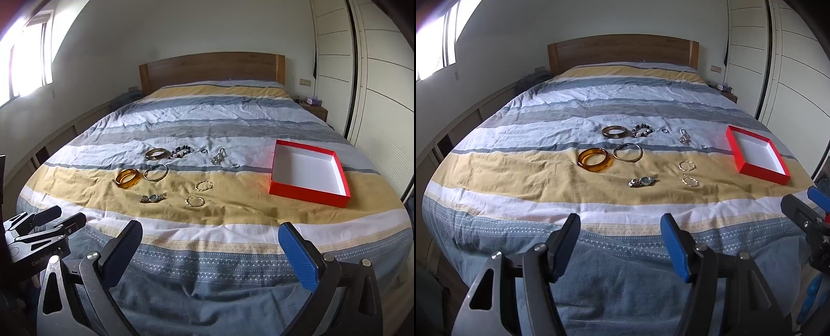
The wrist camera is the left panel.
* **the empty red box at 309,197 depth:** 30 centimetres
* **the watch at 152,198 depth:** 35 centimetres
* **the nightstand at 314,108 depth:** 146 centimetres
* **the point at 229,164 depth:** 45 centimetres
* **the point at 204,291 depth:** 19 centimetres
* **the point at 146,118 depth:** 90 centimetres
